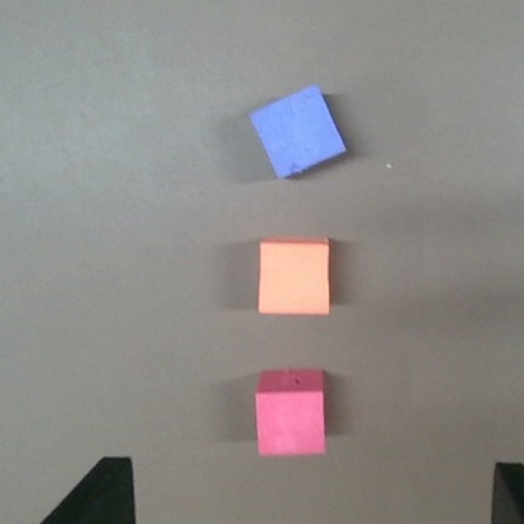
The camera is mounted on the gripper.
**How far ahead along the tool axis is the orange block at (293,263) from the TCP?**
around 0.361 m

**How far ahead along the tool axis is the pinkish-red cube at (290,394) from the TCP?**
around 0.372 m

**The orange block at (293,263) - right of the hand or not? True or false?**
false

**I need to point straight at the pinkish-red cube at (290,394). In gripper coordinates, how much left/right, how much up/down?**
left by 0.046 m / down by 0.084 m

